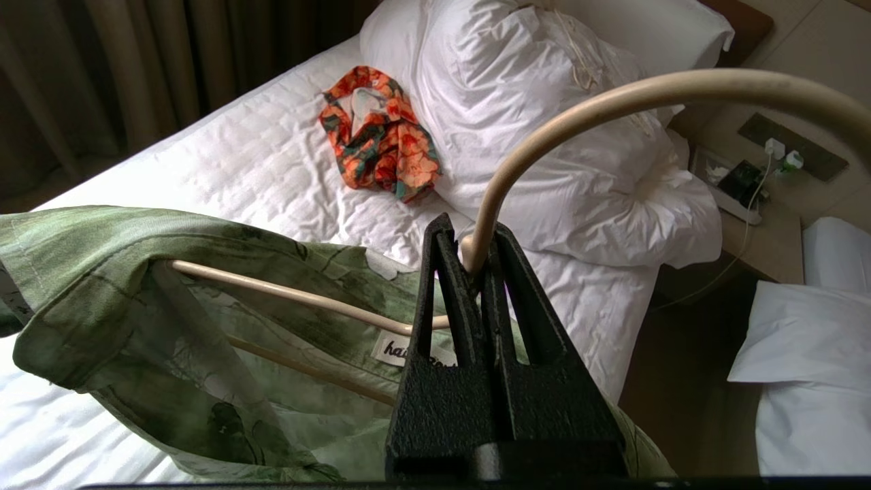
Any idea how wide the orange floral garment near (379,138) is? 22.8 cm, roughly.
